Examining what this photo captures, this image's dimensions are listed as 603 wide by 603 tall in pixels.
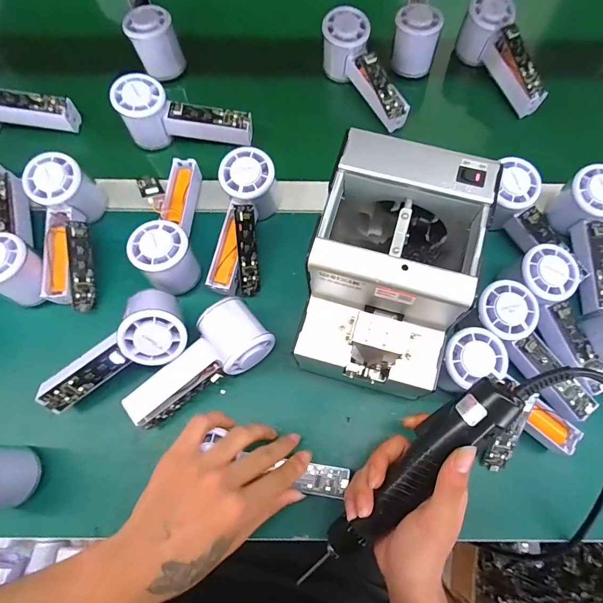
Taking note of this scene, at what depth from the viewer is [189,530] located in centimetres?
25.5

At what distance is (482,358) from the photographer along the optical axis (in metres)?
0.326

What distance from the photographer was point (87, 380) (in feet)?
1.235

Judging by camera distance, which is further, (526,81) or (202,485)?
(526,81)

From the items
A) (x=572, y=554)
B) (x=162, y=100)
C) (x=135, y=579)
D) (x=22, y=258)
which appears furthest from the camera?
(x=572, y=554)

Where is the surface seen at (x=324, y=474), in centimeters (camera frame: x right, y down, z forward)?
(2.1, 15.5, 32.9)

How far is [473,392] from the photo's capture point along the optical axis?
279 millimetres

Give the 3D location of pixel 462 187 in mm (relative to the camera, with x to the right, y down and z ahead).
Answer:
(122, -84, 288)

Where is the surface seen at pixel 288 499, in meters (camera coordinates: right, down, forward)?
(-0.010, 0.168, 0.312)

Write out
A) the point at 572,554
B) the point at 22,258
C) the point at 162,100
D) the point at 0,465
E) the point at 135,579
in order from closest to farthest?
the point at 135,579
the point at 0,465
the point at 22,258
the point at 162,100
the point at 572,554

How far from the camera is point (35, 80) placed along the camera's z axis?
2.359 ft

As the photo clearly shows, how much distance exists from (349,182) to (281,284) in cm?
15.3

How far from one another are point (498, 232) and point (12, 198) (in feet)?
1.761

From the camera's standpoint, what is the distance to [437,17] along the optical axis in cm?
48.6

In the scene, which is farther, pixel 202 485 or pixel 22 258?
pixel 22 258

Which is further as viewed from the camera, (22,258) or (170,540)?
(22,258)

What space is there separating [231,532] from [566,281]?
363 millimetres

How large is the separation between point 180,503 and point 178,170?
354 mm

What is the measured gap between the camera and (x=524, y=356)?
1.123 ft

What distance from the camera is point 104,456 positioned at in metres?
0.388

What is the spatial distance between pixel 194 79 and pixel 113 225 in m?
0.250

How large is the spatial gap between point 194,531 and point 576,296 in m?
0.433

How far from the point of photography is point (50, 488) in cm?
38.2
